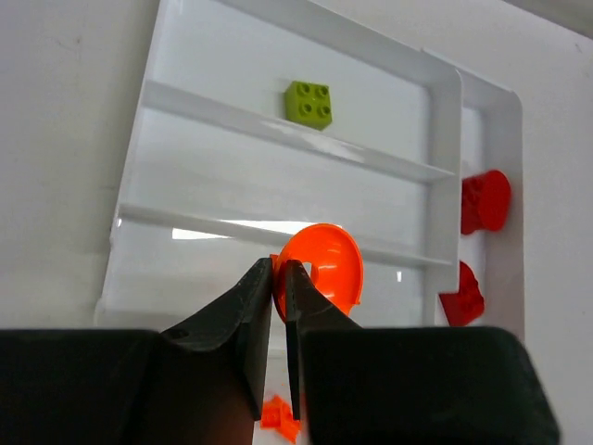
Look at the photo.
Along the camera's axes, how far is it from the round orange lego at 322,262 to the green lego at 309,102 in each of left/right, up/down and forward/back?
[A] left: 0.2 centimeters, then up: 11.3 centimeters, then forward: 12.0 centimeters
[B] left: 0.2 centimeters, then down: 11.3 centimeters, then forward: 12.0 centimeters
[A] left: 0.2 centimeters, then up: 11.3 centimeters, then forward: 12.0 centimeters
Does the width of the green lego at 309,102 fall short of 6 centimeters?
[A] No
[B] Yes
[B] Yes
